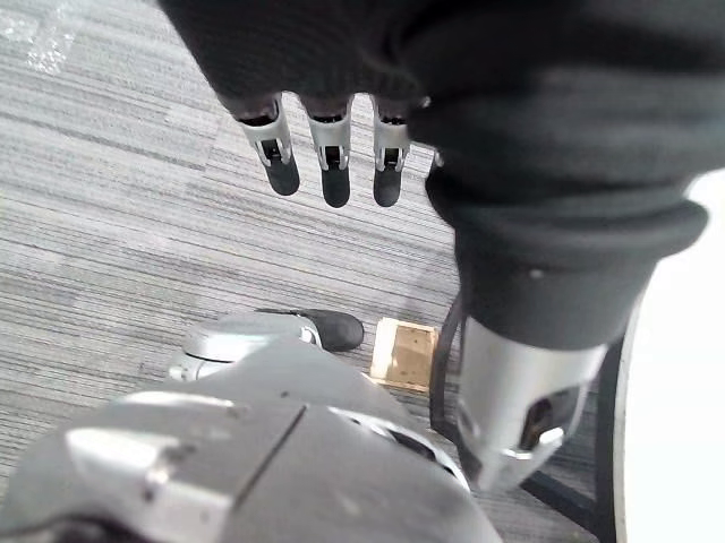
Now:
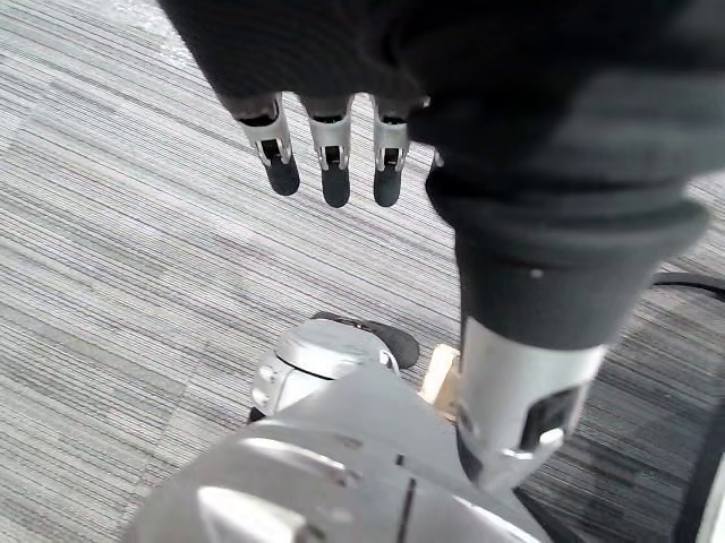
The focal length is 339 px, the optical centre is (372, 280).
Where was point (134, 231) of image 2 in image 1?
[31, 259]
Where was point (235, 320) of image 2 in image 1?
[168, 335]
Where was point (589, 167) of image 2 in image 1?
on the gripper
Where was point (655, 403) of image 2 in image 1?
hidden
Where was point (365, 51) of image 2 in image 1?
on the gripper
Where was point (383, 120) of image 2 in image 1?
on the gripper
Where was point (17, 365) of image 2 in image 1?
out of view
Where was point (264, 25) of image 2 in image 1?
on the gripper
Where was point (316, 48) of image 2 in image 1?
on the gripper
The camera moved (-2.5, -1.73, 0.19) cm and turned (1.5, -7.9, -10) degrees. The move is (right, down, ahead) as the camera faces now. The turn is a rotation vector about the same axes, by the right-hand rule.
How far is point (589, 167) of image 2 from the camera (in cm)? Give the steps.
Same point in image 1: it moves with the camera, so can't triangulate
Estimated depth ~ 4.4 cm
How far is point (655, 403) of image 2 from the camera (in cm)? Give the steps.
Same point in image 1: hidden, so can't triangulate
Estimated depth ~ 56.7 cm
